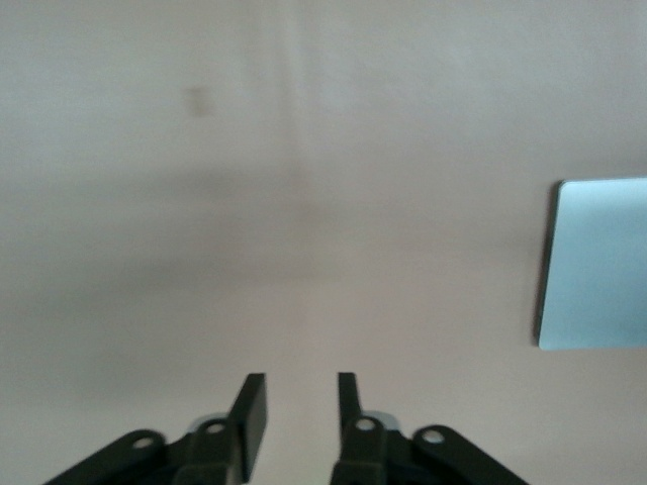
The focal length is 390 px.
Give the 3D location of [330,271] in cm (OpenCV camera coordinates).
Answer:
(0.4, 2.9, 45.9)

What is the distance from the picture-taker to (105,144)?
41.3 centimetres

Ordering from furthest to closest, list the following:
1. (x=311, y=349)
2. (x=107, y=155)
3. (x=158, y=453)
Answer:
(x=311, y=349) → (x=107, y=155) → (x=158, y=453)

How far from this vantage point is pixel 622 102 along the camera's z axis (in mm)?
399

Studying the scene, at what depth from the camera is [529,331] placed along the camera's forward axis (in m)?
0.485

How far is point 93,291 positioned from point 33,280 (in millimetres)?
71

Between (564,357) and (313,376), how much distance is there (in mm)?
321

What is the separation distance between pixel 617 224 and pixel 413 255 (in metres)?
0.230

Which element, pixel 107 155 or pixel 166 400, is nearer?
pixel 107 155

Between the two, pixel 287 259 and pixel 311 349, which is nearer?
pixel 287 259

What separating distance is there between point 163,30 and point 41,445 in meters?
0.567

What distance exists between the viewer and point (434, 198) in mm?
431

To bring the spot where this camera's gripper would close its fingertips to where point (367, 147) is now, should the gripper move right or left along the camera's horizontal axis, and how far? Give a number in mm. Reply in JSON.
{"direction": "right", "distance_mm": 53}

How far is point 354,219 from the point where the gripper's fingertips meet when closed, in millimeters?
293

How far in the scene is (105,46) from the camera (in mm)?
383

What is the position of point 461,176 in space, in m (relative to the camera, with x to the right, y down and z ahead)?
(0.146, -0.076, 0.423)

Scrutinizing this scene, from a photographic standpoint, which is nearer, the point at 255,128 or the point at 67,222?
the point at 255,128

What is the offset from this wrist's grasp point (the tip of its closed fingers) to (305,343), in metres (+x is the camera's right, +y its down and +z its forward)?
(-0.016, 0.058, 0.325)

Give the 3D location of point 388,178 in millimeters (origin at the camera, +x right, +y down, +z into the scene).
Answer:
(67, -74, 424)

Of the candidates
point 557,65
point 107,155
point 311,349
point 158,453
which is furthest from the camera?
point 311,349

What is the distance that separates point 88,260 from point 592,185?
57.7 centimetres

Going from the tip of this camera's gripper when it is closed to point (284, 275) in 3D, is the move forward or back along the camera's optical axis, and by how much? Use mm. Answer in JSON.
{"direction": "forward", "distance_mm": 296}

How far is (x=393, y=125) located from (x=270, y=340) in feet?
0.956

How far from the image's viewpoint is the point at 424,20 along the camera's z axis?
37.5 centimetres

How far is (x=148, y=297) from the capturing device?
1.542ft

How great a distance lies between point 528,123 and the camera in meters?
0.406

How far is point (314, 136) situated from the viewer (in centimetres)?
41.0
